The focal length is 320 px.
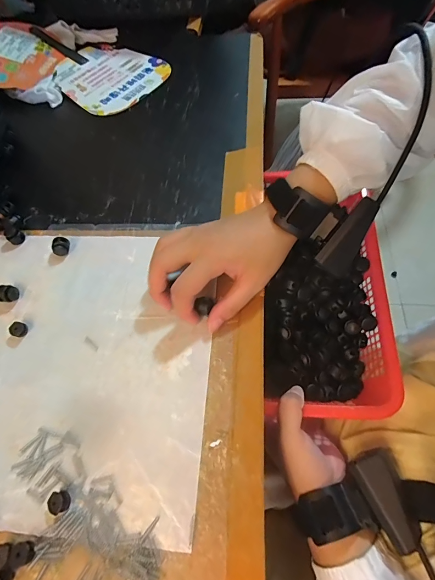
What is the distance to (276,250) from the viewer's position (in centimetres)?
27.2

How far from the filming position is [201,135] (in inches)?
16.18

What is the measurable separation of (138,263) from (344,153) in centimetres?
21.0

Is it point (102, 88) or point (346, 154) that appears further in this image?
point (102, 88)

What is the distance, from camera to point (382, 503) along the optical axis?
25.6 cm

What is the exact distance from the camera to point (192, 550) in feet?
0.686

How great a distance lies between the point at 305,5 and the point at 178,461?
3.190 ft

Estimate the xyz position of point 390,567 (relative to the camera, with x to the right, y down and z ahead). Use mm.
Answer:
(137, 219, 251)

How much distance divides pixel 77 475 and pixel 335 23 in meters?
1.048

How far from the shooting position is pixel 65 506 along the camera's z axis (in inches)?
8.81

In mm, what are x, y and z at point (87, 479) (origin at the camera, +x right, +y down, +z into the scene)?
(-97, 140, 234)

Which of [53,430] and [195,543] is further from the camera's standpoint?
[53,430]

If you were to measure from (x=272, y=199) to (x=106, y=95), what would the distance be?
1.156ft

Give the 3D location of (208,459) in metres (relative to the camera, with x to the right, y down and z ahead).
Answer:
(-0.006, 0.126, 0.235)

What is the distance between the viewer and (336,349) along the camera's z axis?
12.90 inches

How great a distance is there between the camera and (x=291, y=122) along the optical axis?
1.493m

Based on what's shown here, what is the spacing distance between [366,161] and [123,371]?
266mm

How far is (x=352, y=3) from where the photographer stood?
2.423 feet

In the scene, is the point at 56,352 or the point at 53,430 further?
the point at 56,352

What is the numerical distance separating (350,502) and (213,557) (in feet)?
0.424

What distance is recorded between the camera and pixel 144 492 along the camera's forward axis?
227mm

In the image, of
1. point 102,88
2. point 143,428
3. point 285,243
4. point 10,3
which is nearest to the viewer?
point 143,428

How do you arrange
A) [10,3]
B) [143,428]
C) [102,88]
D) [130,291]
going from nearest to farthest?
[143,428]
[130,291]
[102,88]
[10,3]
